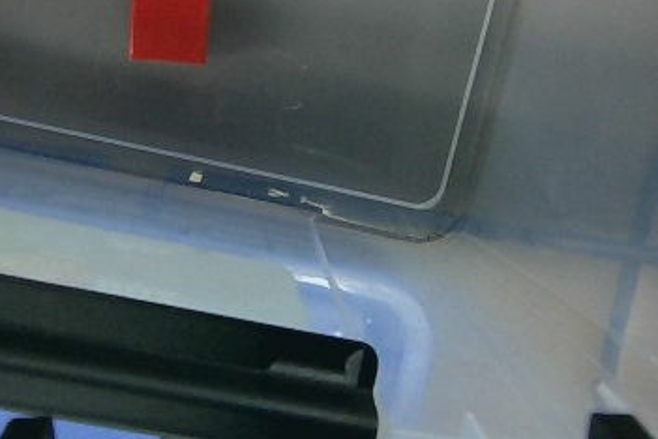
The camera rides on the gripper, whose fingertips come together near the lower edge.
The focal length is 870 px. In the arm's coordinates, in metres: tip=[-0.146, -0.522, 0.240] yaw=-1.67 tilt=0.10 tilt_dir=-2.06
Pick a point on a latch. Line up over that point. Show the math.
Latch: at (30, 346)
Going straight down, the gripper lands at: (235, 166)
Error right in the picture ≈ -0.065 m
Error up in the picture ≈ -0.011 m
Picture right, in the arm's axes = (cos(yaw), sin(yaw)) = (cos(-1.67), sin(-1.67)) = (-0.099, -0.995)
Picture up, in the arm's axes = (-sin(yaw), cos(yaw)) = (0.995, -0.099)
Move = error right × picture right + error up × picture up = -0.065 × (-0.099, -0.995) + (-0.011) × (0.995, -0.099) = (-0.005, 0.066) m
New position = tip + move = (-0.146, -0.522) + (-0.005, 0.066) = (-0.151, -0.456) m
Length of the move = √((-0.005)² + 0.066²) = 0.066 m
Already lined up (within 0.02 m)? 0.066 ≥ 0.02, so no
